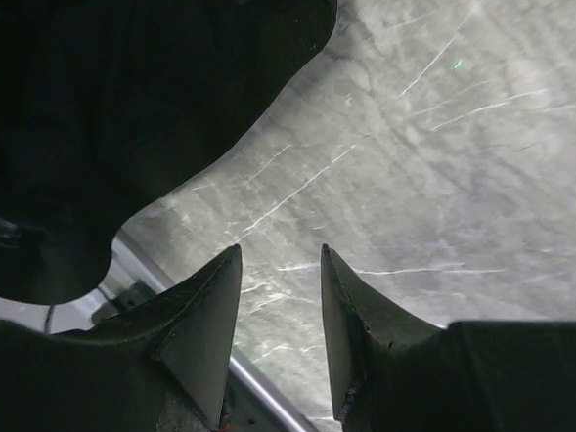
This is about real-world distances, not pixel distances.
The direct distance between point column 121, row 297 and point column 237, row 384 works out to 11.4 cm.
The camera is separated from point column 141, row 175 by 23.1 cm.
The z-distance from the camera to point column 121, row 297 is 29.5 cm.
